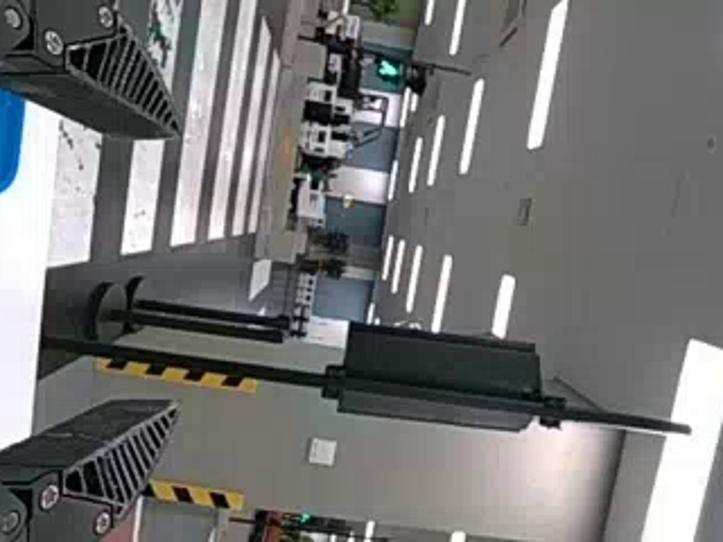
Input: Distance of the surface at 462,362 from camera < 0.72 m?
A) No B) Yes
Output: A) No
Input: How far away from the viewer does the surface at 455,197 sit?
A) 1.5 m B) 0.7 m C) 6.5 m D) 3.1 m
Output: C) 6.5 m
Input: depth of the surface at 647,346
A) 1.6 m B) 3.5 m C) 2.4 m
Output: C) 2.4 m
